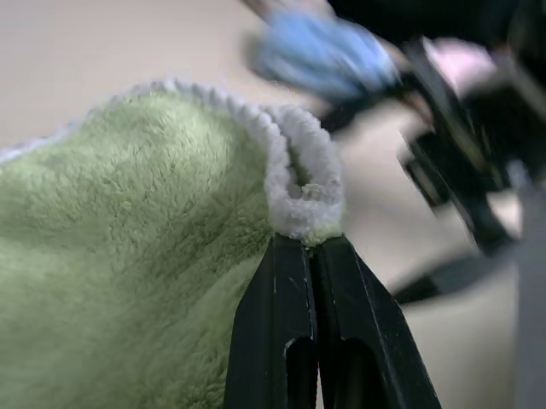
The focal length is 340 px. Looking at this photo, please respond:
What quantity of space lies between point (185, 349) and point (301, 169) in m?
0.056

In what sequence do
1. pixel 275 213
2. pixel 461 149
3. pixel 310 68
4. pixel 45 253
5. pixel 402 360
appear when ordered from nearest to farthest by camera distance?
pixel 402 360 < pixel 275 213 < pixel 45 253 < pixel 461 149 < pixel 310 68

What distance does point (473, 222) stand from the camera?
141 millimetres

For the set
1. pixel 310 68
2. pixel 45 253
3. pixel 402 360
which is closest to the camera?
pixel 402 360

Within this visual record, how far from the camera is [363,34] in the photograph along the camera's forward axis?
0.407 metres

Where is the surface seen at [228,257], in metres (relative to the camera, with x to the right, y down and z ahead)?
(-0.013, 0.015, 0.099)

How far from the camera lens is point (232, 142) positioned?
0.117 meters

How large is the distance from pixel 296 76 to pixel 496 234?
0.271 m

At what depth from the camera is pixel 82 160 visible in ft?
0.375

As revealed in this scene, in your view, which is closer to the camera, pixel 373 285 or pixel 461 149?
pixel 373 285

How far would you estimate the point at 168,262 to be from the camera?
108mm

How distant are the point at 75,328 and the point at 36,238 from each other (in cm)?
3.3

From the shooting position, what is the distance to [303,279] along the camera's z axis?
2.71 inches

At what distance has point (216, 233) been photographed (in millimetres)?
106

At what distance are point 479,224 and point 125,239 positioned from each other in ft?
0.452

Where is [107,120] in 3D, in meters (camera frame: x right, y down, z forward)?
(-0.061, -0.032, 0.125)

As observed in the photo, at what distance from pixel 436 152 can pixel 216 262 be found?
11.7 cm

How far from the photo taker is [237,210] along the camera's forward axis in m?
0.107

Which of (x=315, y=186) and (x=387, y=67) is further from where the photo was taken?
(x=387, y=67)

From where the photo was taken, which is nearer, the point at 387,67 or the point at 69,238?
the point at 69,238

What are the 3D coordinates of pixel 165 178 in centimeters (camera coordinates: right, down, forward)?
(-3.6, -0.9, 11.3)

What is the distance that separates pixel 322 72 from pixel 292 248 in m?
0.320

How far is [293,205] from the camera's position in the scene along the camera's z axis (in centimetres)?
8.4
